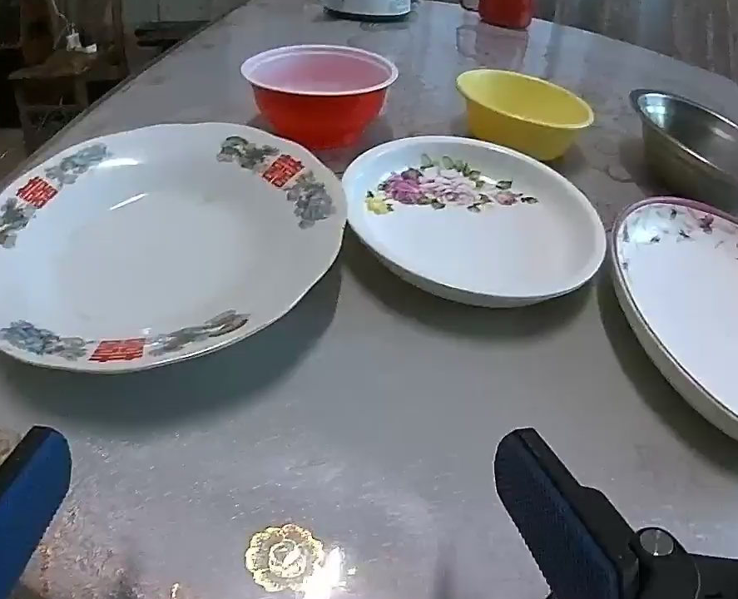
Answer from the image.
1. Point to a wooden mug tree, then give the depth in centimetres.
I don't see the wooden mug tree anywhere in the frame.
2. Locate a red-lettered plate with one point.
(x=152, y=242)
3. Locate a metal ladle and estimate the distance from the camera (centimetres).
This image doesn't seem to have a metal ladle in it.
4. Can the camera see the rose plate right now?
Yes.
